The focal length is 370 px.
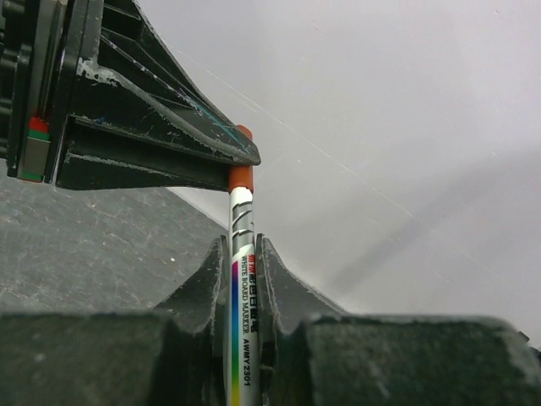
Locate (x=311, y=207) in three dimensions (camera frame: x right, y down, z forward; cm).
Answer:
(7.7, 0.9, 69.9)

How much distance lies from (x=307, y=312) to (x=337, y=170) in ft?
1.961

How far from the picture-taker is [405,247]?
691 mm

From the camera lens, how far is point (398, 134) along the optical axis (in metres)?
0.607

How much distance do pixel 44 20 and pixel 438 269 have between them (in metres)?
0.723

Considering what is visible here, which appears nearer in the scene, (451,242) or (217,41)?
(217,41)

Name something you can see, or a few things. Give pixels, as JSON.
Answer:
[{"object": "white barrel", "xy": [241, 280]}]

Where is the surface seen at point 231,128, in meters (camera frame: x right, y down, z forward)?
(-0.018, -0.034, 0.166)

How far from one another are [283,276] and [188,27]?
24.13 inches

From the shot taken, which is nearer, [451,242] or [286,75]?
[286,75]

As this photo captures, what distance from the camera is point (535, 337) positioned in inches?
27.89

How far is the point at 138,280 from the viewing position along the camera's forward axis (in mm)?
532

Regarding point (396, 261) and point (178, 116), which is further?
point (396, 261)

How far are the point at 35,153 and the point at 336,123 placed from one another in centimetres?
54.3

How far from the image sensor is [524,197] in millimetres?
604

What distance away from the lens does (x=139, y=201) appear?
648mm

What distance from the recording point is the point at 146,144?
0.491ft

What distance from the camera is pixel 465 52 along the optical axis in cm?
53.4
